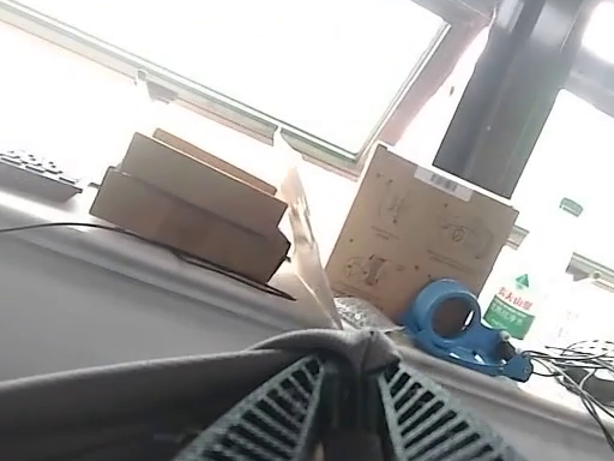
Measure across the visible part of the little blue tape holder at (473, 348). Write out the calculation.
True size ≈ 14.9 cm
Edges: (421, 292), (493, 375)
Size in the image = sqrt((493 - 421)^2 + (375 - 292)^2) = 110 px
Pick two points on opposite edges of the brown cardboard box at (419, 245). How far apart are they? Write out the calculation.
True size ≈ 22.2 cm
Edges: (349, 214), (487, 275)
Size in the image = sqrt((487 - 349)^2 + (275 - 214)^2) = 151 px
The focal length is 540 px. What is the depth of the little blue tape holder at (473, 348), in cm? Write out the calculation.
Distance = focal length * true size / size in the image = 540 * 14.9 / 110 = 73.1 cm
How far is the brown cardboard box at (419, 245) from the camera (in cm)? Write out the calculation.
Distance = focal length * true size / size in the image = 540 * 22.2 / 151 = 79.4 cm
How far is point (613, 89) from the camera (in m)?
0.863
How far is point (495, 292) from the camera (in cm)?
89.9
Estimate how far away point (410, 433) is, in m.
0.101
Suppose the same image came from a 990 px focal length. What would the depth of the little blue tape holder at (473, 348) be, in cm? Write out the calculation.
Distance = focal length * true size / size in the image = 990 * 14.9 / 110 = 134.1 cm
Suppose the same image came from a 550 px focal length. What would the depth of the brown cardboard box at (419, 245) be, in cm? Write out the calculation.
Distance = focal length * true size / size in the image = 550 * 22.2 / 151 = 80.9 cm
